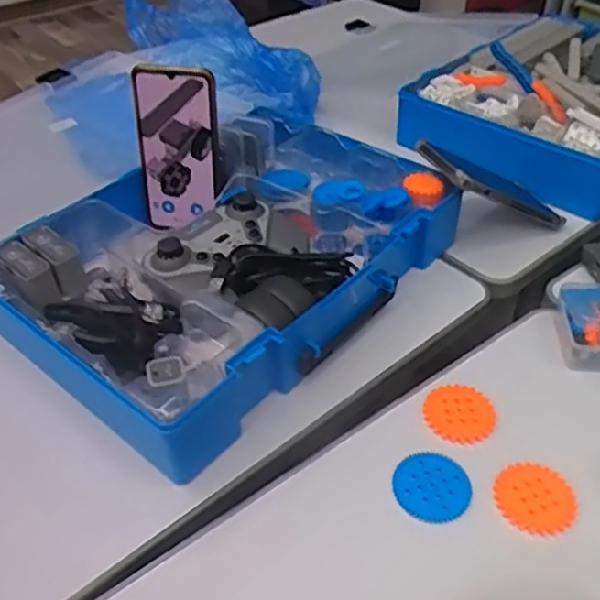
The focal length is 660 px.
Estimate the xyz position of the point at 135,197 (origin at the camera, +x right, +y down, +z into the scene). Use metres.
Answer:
(-0.164, -0.102, 0.649)

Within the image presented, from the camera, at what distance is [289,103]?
76.5 centimetres

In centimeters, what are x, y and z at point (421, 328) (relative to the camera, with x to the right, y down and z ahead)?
(10.3, 2.4, 55.5)

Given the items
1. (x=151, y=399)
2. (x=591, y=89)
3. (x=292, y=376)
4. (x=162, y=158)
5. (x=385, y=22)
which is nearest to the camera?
(x=151, y=399)

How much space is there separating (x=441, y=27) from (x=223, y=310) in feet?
2.452

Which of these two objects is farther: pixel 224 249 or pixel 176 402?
pixel 224 249

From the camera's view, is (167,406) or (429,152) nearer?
(167,406)

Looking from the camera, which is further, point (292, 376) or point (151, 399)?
point (292, 376)

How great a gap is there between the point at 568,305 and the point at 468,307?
0.081m

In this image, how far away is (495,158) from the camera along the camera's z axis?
71.2 centimetres

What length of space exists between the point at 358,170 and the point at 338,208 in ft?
0.351

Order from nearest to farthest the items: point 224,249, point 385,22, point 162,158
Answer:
point 224,249 → point 162,158 → point 385,22

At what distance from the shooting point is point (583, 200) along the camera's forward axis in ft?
2.213

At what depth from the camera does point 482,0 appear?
7.172 feet

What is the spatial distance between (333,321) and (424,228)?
129 mm

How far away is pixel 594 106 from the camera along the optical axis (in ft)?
2.349

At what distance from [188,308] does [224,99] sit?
36.5 cm

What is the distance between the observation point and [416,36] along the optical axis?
1.021 meters

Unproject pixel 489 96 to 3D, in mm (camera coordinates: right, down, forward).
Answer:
(218, -234, 753)

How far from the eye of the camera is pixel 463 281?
23.83 inches

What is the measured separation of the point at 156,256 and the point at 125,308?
0.210ft

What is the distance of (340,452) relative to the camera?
469 millimetres

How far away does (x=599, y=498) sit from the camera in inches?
16.98
